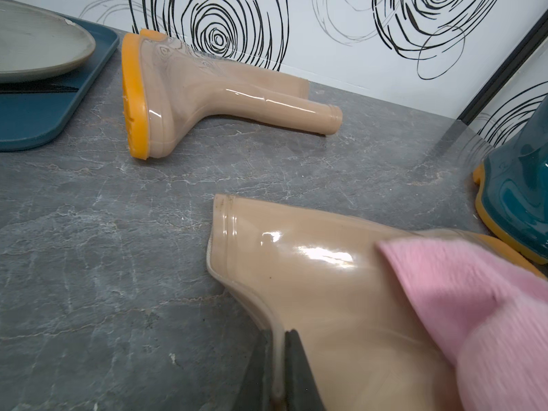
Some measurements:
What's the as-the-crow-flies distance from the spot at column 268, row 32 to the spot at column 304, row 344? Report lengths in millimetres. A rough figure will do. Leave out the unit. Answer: 570
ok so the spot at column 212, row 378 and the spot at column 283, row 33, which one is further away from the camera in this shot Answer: spot at column 283, row 33
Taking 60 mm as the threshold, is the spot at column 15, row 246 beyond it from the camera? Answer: yes
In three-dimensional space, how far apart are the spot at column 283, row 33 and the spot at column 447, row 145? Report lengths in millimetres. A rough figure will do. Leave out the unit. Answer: 437
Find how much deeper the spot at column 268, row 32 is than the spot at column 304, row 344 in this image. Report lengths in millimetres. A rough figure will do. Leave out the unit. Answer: 364
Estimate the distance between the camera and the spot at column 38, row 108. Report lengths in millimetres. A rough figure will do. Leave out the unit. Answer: 239
